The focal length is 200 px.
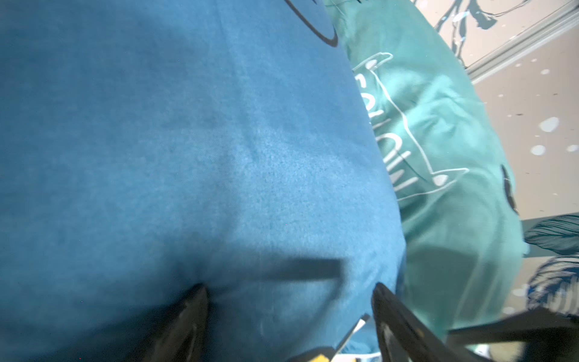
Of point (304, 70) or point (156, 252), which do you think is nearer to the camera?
point (156, 252)

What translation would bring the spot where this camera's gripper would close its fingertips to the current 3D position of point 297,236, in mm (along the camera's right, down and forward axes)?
(4, -24, 0)

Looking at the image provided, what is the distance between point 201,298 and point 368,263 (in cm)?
9.2

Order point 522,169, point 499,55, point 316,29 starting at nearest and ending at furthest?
point 316,29 < point 522,169 < point 499,55

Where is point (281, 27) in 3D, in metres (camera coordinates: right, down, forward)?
(-0.004, -0.083, 0.120)

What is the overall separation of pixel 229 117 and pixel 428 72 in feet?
0.958

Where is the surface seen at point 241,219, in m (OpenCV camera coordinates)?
(-0.019, 0.016, 0.084)

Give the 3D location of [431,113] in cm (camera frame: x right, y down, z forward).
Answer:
(17.4, -7.3, 24.6)

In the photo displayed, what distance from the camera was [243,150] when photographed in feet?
0.282

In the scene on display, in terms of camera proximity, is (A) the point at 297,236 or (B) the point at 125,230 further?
(A) the point at 297,236

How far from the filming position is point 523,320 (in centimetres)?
14.7

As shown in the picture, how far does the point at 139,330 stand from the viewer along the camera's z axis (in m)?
0.071

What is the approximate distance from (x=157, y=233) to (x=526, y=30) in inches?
36.07

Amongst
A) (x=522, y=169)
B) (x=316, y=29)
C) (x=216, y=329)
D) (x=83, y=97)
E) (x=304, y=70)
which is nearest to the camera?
(x=83, y=97)

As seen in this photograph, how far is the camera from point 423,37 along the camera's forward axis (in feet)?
0.949

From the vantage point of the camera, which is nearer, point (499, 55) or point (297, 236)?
point (297, 236)

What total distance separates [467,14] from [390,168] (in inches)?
22.17

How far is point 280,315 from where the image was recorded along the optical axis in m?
0.091

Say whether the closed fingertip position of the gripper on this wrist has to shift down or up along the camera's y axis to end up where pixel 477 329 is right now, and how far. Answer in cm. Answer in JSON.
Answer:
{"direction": "down", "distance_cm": 5.5}

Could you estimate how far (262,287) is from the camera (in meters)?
0.089

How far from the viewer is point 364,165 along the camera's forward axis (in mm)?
135

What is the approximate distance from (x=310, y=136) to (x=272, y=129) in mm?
24

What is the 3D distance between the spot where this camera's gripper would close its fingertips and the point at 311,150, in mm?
66

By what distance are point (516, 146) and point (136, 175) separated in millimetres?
831

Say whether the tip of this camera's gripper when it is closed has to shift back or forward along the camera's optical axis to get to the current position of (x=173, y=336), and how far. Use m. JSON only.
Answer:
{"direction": "back", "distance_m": 0.029}

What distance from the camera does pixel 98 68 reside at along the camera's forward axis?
0.064 metres

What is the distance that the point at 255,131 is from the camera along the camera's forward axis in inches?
3.54
